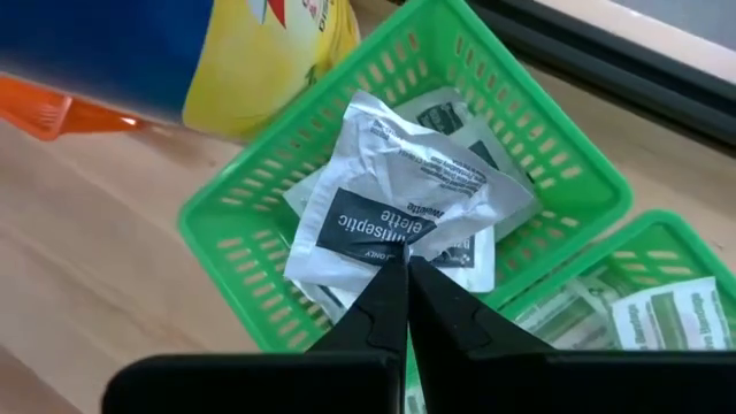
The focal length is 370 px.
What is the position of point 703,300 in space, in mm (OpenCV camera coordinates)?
(109, 31, 122)

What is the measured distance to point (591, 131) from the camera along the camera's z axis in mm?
183

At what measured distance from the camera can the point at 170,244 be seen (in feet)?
0.760

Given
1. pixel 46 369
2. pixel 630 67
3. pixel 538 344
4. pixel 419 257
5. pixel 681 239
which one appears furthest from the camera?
pixel 46 369

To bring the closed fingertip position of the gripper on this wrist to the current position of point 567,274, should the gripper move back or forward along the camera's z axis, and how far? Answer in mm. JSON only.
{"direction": "forward", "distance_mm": 23}

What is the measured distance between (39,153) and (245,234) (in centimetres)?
18.6

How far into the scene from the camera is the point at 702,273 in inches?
5.00

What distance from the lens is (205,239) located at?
0.166 meters

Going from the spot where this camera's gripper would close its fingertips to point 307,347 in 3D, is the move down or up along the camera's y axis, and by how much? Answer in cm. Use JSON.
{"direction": "down", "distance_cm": 4.6}

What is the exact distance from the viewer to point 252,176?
0.173m

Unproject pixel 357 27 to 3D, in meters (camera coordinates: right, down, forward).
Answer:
(-0.009, -0.095, 0.196)

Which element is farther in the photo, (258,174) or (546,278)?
(258,174)

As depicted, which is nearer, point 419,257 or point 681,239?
point 419,257

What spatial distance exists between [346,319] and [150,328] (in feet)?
0.728

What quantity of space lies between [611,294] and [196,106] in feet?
0.531

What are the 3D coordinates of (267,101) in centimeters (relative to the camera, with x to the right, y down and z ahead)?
(-4.3, -4.2, 14.8)

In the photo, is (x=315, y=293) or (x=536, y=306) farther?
(x=315, y=293)

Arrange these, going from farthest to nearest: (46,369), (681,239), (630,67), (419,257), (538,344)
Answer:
1. (46,369)
2. (630,67)
3. (681,239)
4. (419,257)
5. (538,344)

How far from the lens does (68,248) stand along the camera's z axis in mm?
248

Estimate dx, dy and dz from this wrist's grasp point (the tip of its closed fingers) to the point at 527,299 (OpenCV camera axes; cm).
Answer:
(4.5, 1.5, 2.6)

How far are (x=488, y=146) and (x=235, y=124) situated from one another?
0.113 metres

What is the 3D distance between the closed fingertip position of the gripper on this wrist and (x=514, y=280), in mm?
51

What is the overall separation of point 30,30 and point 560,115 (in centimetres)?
14.8

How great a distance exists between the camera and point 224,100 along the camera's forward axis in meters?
0.133

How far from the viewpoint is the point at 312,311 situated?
0.604 feet

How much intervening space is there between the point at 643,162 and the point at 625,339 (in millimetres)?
94

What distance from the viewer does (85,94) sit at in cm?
10.8
